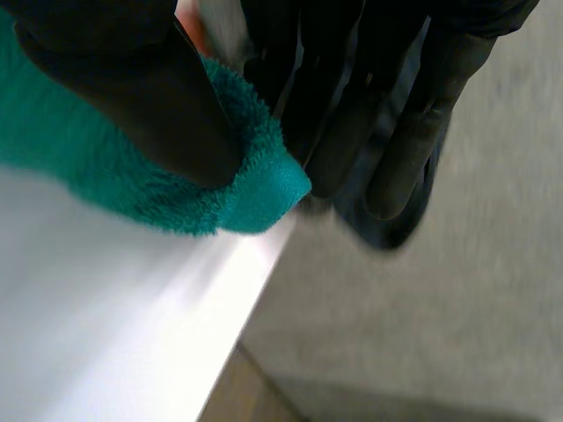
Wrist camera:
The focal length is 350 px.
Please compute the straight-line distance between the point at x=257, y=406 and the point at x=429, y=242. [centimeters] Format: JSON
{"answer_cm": 82.6}
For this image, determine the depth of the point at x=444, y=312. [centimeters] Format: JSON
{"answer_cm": 83.6}
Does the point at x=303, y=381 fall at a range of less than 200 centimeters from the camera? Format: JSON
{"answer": true}
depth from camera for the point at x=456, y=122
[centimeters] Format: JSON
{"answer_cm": 61.2}
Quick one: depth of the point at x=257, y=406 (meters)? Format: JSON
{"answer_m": 1.161}
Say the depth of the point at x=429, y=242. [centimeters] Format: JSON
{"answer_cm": 75.1}
